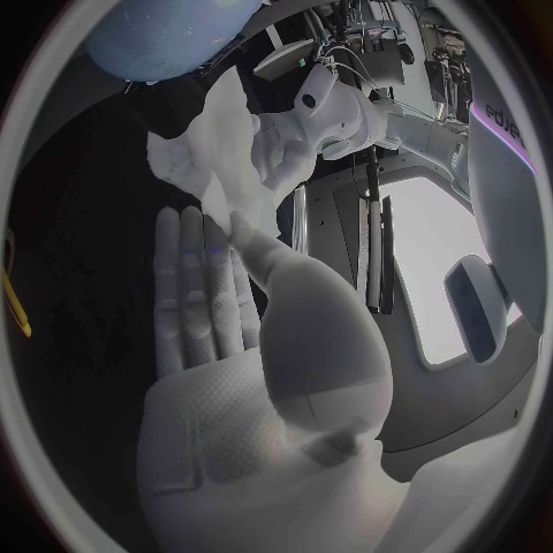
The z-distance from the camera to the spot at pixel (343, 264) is 1.57 m.
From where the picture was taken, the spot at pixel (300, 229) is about 2.00 m away.
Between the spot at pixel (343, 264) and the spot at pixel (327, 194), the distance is 1.20 m.
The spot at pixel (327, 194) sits 2.27 m from the camera.
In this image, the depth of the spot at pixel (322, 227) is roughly 1.97 m.
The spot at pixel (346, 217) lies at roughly 1.87 m from the camera.
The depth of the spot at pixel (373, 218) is 0.50 m.
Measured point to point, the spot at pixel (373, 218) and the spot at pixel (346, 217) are 1.56 m apart.
